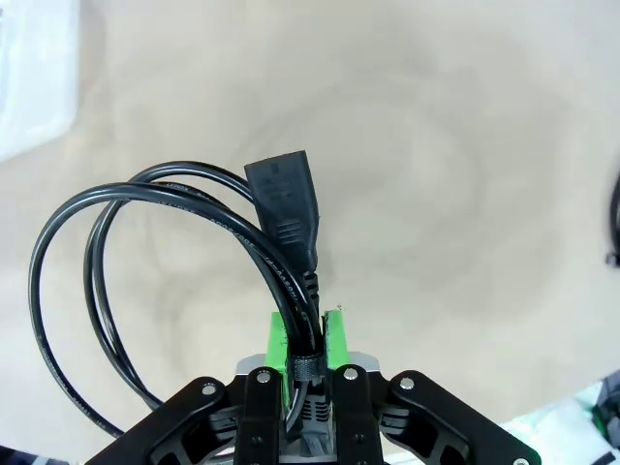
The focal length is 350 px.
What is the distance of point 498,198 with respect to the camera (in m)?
0.271

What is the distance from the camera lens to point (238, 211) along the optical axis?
259 millimetres

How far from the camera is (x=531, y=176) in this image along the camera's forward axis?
0.269 m

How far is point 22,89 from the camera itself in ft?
0.712

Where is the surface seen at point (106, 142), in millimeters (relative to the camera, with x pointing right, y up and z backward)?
(-163, 76, -242)

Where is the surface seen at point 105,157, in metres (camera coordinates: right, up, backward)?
(-0.164, 0.065, -0.244)

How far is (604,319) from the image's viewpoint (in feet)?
1.015

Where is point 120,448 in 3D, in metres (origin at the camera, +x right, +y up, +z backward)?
(-0.051, -0.057, -0.074)

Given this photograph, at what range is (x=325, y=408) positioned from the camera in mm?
139

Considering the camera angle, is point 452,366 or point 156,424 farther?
point 452,366

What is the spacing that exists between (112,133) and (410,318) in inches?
11.45

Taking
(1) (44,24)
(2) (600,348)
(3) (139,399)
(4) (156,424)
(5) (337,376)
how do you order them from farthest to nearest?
(2) (600,348) > (3) (139,399) > (1) (44,24) > (5) (337,376) > (4) (156,424)

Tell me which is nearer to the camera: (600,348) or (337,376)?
(337,376)

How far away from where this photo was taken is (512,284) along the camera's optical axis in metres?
0.288

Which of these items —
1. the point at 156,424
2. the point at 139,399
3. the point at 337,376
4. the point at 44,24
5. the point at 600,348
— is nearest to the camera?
the point at 156,424

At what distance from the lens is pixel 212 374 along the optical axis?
0.288m

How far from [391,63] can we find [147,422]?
0.270 m

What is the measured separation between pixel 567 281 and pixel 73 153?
48.3 centimetres

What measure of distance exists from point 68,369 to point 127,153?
22.9 centimetres

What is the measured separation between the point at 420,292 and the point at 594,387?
590mm

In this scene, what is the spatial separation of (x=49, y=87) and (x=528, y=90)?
0.418 metres

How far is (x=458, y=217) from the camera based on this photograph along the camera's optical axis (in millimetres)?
272

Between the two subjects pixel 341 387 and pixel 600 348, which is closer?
pixel 341 387
